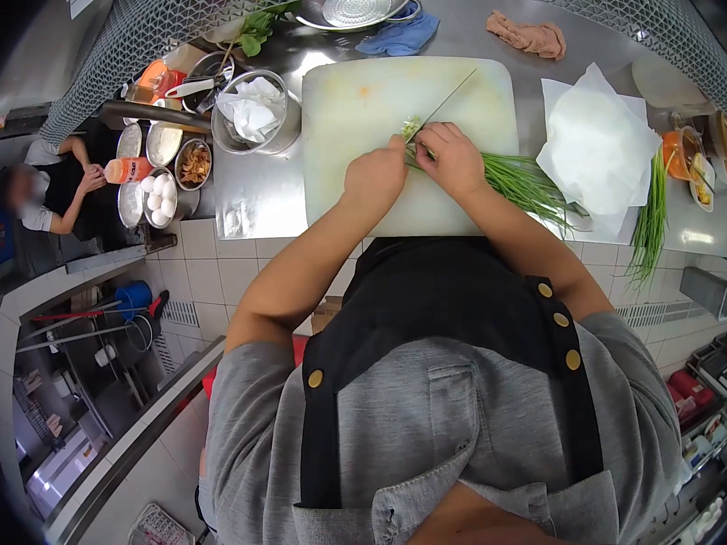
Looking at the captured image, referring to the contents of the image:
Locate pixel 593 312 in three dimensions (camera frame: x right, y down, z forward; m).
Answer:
(0.252, 0.044, 0.229)

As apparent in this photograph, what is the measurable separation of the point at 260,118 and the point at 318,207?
0.676ft

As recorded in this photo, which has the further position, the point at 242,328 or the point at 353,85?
the point at 353,85

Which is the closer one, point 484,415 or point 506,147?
point 484,415

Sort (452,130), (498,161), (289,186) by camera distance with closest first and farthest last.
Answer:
(452,130)
(498,161)
(289,186)

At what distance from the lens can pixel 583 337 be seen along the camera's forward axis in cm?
18.0

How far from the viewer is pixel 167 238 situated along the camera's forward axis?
150.3 centimetres

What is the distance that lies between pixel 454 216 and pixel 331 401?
14.95 inches

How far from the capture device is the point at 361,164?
386mm

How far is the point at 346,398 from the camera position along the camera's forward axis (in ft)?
0.597

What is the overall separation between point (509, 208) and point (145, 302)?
2582mm

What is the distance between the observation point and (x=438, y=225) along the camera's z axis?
0.471 m

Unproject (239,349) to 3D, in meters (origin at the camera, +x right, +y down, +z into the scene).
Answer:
(-0.132, 0.081, 0.268)

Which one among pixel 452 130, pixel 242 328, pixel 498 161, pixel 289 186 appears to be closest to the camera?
pixel 242 328

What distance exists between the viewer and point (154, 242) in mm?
1386

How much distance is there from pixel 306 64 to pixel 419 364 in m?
0.663

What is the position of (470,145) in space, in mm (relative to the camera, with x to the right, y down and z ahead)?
(161, -195, 373)

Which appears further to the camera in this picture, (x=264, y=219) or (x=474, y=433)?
(x=264, y=219)

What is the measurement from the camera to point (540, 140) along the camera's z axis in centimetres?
44.4

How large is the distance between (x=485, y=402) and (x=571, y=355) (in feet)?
0.249

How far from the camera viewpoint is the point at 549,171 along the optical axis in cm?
37.2

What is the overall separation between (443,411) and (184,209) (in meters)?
0.725

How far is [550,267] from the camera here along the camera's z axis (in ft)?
0.936
